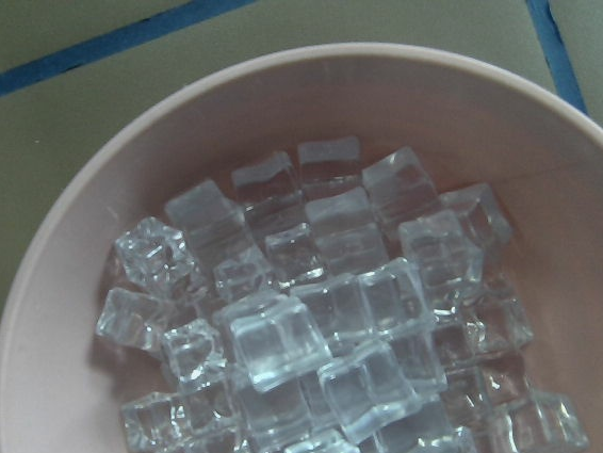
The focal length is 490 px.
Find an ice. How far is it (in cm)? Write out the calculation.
Location: (369, 373)
Edge pixels: (331, 409), (401, 370)
Size in pixels = sqrt((401 - 331)**2 + (409 - 370)**2) = 80 px
Real size ~ 2.7 cm
Depth = focal length * real size / size in pixels = 490 * 2.7 / 80 = 16.5 cm
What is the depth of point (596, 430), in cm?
17.1
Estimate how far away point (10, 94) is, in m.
0.227
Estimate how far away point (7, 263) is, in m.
0.230
